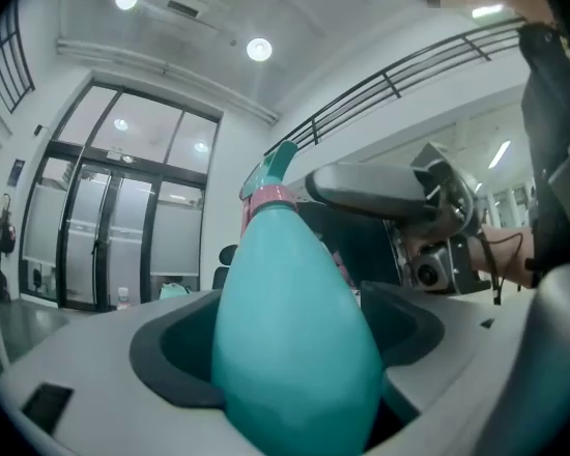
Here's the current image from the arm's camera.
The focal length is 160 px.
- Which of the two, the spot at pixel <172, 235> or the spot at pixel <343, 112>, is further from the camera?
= spot at pixel <172, 235>
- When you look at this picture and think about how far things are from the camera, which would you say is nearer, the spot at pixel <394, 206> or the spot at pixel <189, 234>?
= spot at pixel <394, 206>
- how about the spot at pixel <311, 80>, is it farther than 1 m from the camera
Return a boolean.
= true
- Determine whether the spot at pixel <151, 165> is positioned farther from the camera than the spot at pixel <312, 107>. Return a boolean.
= false
